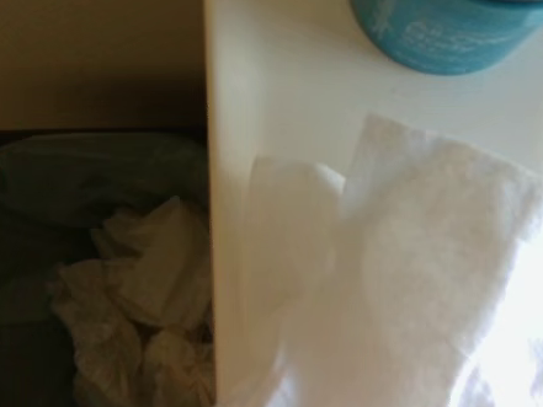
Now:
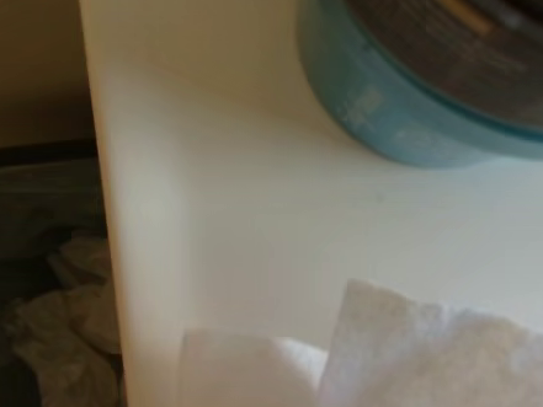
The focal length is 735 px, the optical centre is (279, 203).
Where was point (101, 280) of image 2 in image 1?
[137, 254]
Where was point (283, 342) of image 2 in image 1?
[321, 167]
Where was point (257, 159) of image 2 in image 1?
[314, 52]
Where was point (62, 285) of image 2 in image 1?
[101, 256]
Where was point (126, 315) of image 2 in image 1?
[217, 145]
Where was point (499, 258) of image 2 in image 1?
[472, 135]
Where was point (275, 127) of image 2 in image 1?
[327, 32]
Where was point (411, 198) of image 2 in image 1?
[416, 89]
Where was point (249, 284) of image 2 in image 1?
[300, 134]
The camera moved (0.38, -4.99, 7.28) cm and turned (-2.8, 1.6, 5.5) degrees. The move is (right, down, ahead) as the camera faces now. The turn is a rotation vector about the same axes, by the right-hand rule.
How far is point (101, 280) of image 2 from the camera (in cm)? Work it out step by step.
Match in image 1: (137, 254)
Lens distortion: small
Corrected for the turn = (137, 254) rotated by (2.8, -1.6, -5.5) degrees = (120, 233)
Disparity in y = 233 - 280 = -47 px
Pixels from centre = 233 - 203 = 30 px
Depth = (focal length * move down - pixels from centre * move ahead) / disparity = (735 * (-4.99) - 30 * 7.28) / (-47) = (-3667.65 - 218.4) / (-47) = -3886.05 / (-47) = 82.7 cm
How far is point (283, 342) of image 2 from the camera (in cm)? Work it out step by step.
Match in image 1: (321, 167)
Lens distortion: small
Corrected for the turn = (321, 167) rotated by (2.8, -1.6, -5.5) degrees = (295, 128)
Disparity in y = 128 - 342 = -214 px
Pixels from centre = 128 - 203 = -75 px
Depth = (focal length * move down - pixels from centre * move ahead) / disparity = (735 * (-4.99) - (-75) * 7.28) / (-214) = (-3667.65 - (-546)) / (-214) = -3121.65 / (-214) = 14.6 cm
